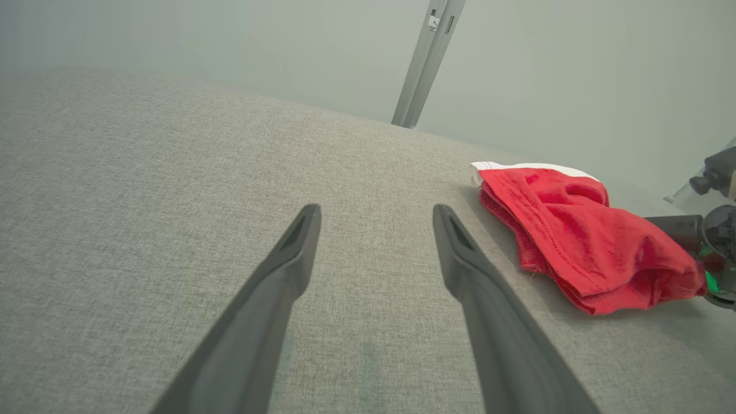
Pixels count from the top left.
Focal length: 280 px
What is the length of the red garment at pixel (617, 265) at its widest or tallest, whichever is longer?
172 mm

